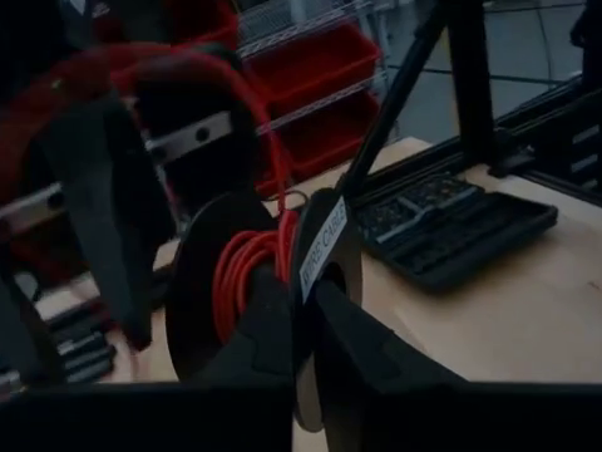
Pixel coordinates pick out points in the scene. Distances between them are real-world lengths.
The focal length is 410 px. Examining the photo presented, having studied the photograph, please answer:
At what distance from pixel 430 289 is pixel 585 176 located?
42.3cm

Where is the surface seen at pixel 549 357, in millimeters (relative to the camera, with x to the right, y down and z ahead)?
(187, 99, 316)

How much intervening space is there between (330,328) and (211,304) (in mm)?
55

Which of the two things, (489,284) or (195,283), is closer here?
(195,283)

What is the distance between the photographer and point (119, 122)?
13.2 centimetres

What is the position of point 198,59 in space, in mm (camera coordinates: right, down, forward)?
(-40, -64, 155)

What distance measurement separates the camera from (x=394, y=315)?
39.8 centimetres

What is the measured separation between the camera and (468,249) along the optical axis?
42.4cm

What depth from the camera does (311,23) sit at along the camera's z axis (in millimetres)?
2025

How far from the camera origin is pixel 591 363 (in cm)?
30.2

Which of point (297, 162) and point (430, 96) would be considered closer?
point (297, 162)

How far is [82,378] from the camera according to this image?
450mm

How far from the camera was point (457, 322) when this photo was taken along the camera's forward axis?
37.0cm

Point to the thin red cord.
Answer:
(241, 266)

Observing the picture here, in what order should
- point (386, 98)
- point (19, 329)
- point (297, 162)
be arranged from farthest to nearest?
point (297, 162) > point (386, 98) > point (19, 329)

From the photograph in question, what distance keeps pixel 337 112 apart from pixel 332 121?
50 mm

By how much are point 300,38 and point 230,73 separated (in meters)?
2.09

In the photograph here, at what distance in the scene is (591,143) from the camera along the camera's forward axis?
2.061 feet
